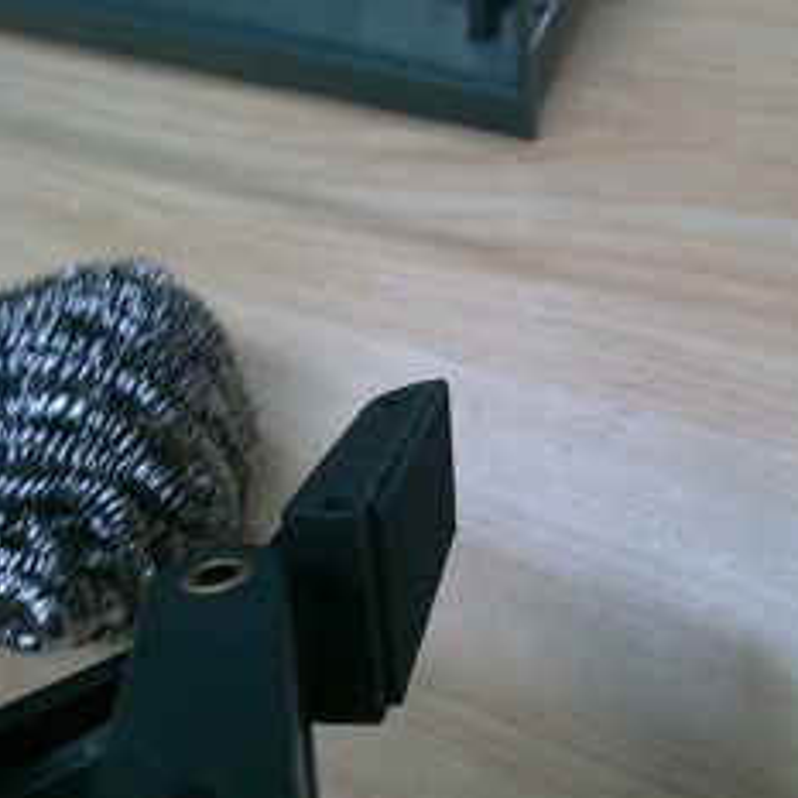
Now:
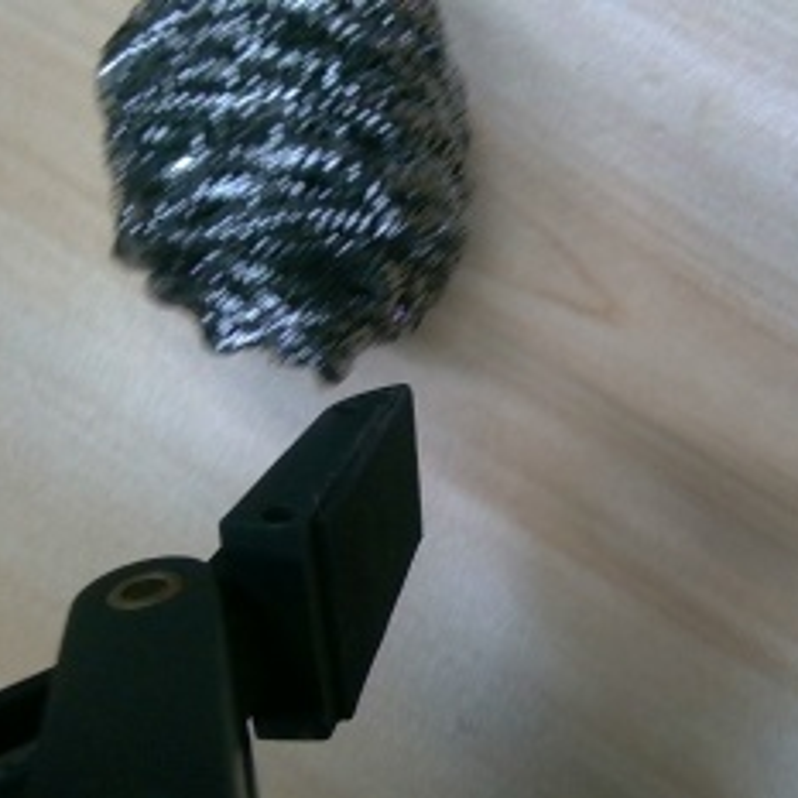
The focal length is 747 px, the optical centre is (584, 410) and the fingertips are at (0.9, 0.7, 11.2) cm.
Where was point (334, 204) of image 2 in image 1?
[78, 447]
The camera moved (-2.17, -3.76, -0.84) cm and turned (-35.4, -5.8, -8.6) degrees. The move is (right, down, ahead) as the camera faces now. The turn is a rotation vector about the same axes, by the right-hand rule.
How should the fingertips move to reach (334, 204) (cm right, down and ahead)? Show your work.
Match in image 1: (78, 447)
Lens distortion: small
Corrected for the turn = (78, 447) rotated by (35.4, 5.8, 8.6) degrees = (128, -141)
Shift in y = -141 − 204 = -345 px
Pixels from centre = -141 − 410 = -551 px
Depth = (focal length × move down − pixels from centre × move ahead) ÷ shift = (747 × (-3.76) − (-551) × (-0.84)) ÷ (-345) = (-2808.72 − 462.84) ÷ (-345) = -3271.56 ÷ (-345) = 9.5 cm
Right of the camera = (x − centre x) × depth ÷ focal length = (334 − 584) × 9.5 ÷ 747 = -3.2 cm
Down from the camera = (y − centre y) × depth ÷ focal length = (204 − 410) × 9.5 ÷ 747 = -2.6 cm
From the fingertips = (right, down, depth) − fingertips = (-3.2, -2.6, 9.5) − (0.9, 0.7, 11.2) = (-4.1, -3.3, -1.7) cm
Between the fingers? no
